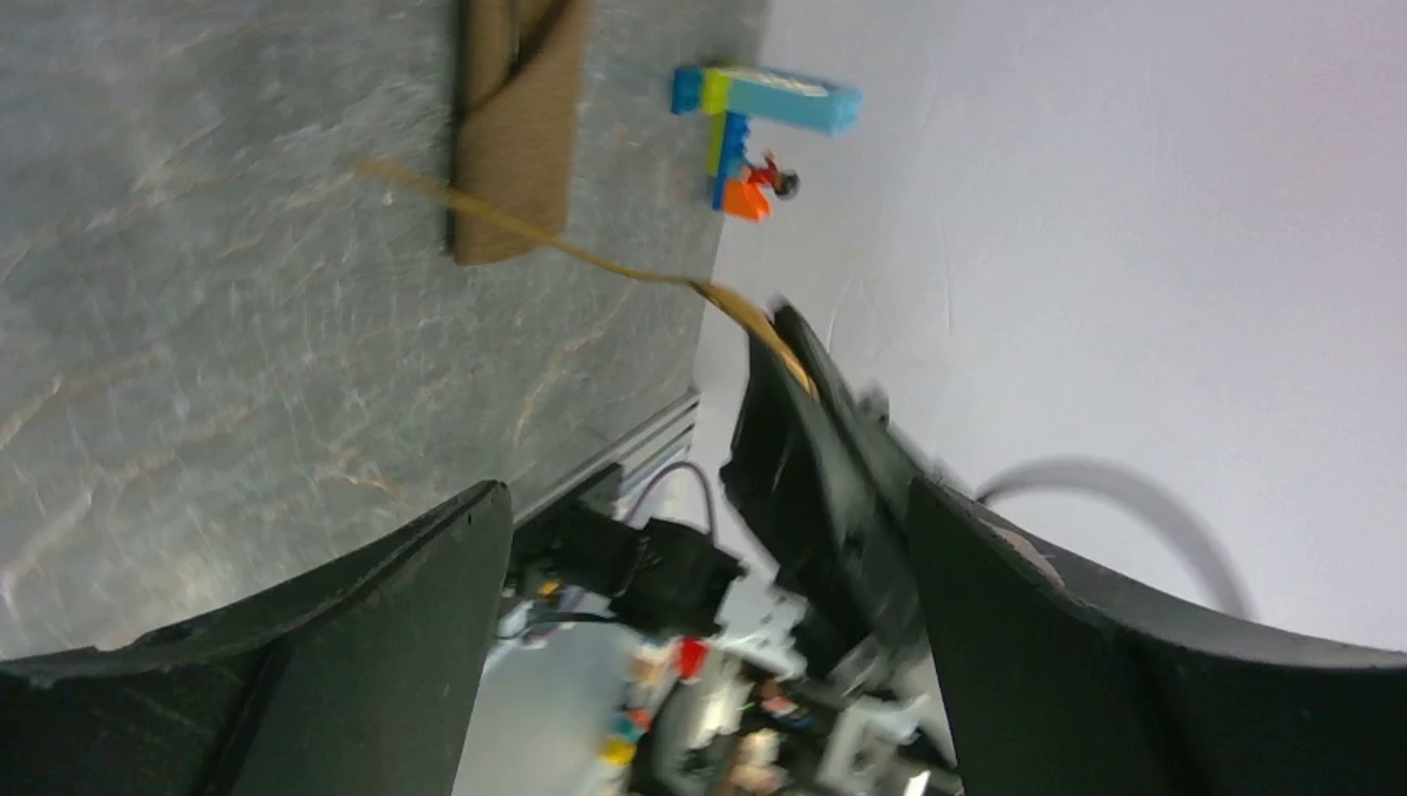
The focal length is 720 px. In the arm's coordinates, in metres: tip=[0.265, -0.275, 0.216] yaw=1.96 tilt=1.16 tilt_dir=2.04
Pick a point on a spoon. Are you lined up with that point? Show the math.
Spoon: at (614, 262)
Where the gripper would land if lowered vertically: (45, 262)
Gap right in the picture ≈ 0.305 m
Gap up in the picture ≈ -0.202 m
Picture right, in the arm's axes = (cos(yaw), sin(yaw)) = (cos(1.96), sin(1.96)) = (-0.379, 0.925)
Picture up, in the arm's axes = (-sin(yaw), cos(yaw)) = (-0.925, -0.379)
Move = gap right · picture right + gap up · picture up = 0.305 · (-0.379, 0.925) + (-0.202) · (-0.925, -0.379) = (0.071, 0.359) m
Target = tip + move = (0.265, -0.275) + (0.071, 0.359) = (0.336, 0.084) m
Distance to move = √(0.071² + 0.359²) = 0.366 m
Lined up (within 0.02 m)? 0.366 ≥ 0.02, so no
